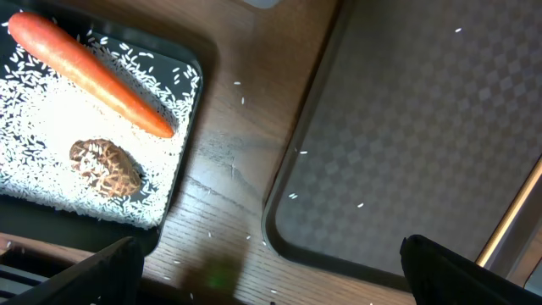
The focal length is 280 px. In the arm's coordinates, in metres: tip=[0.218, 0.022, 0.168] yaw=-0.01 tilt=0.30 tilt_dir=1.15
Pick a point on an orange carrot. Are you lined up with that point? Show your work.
Orange carrot: at (47, 42)
Spot straight below the gripper: (249, 154)
Offset right in the picture: about -0.154 m
Offset up in the picture: about 0.093 m
Picture right, in the arm's axes = (cos(yaw), sin(yaw)) = (cos(-0.01), sin(-0.01)) = (1.000, -0.010)
Picture up, in the arm's axes = (-sin(yaw), cos(yaw)) = (0.010, 1.000)
Move = offset right * picture right + offset up * picture up = -0.154 * (1.000, -0.010) + 0.093 * (0.010, 1.000) = (-0.153, 0.095) m
New position = tip + move = (0.218, 0.022) + (-0.153, 0.095) = (0.065, 0.117) m
Length of the move = sqrt((-0.153)^2 + 0.095^2) = 0.180 m
Lined up (within 0.02 m)? 0.180 >= 0.02, so no
